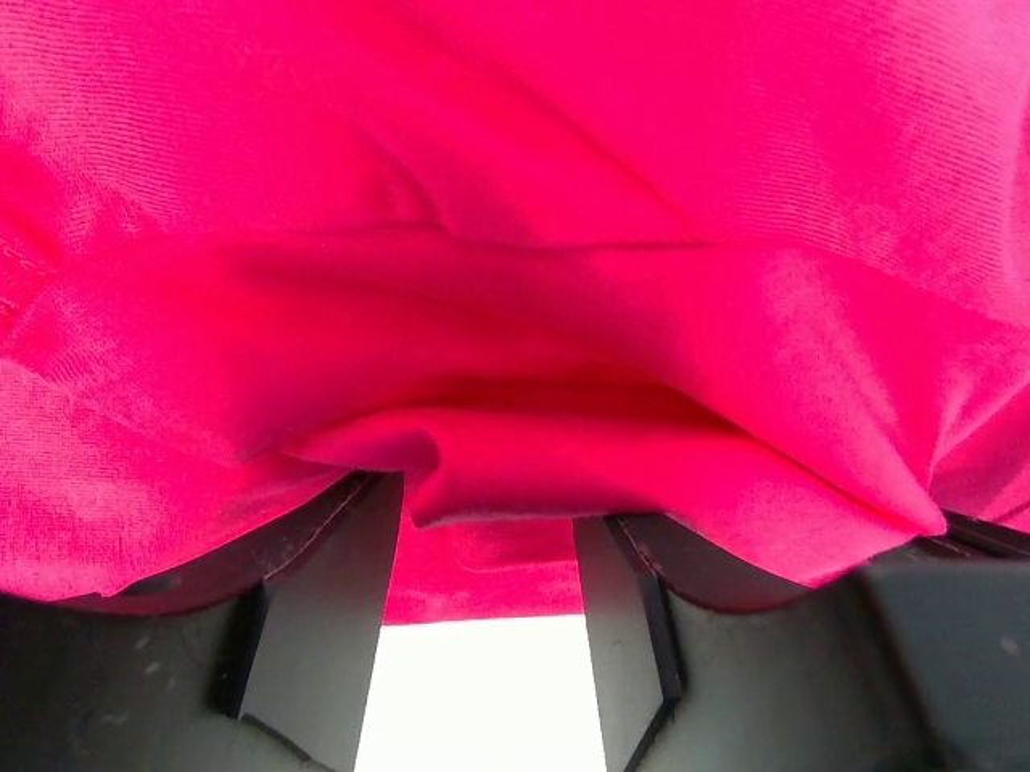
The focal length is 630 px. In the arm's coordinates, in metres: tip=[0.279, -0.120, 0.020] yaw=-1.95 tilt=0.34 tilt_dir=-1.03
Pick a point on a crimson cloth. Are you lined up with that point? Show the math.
Crimson cloth: pixel (559, 261)
Spot straight below the gripper: (485, 467)
Gap right in the picture ~ 0.008 m
Gap up in the picture ~ 0.060 m
Picture right, in the arm's axes = (cos(yaw), sin(yaw)) = (cos(-1.95), sin(-1.95)) = (-0.370, -0.929)
Picture up, in the arm's axes = (-sin(yaw), cos(yaw)) = (0.929, -0.370)
Move = gap right * picture right + gap up * picture up = 0.008 * (-0.370, -0.929) + 0.060 * (0.929, -0.370) = (0.053, -0.030) m
Goal = tip + move = (0.279, -0.120) + (0.053, -0.030) = (0.332, -0.150) m
Length of the move = sqrt(0.053**2 + (-0.030)**2) = 0.061 m
Lined up (within 0.02 m)? 0.061 >= 0.02, so no
